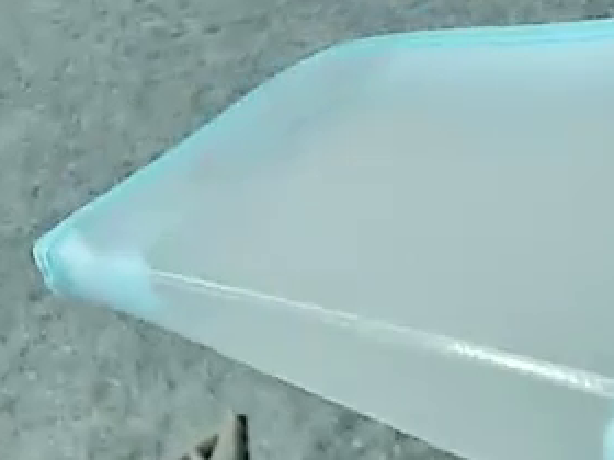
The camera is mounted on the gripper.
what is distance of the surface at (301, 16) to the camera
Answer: 38.9 cm
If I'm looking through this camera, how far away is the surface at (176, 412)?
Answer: 29.1 cm
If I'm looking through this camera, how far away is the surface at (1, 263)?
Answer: 35.4 cm
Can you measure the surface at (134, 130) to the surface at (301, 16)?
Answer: 7.8 cm
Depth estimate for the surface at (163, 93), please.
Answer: 38.4 cm
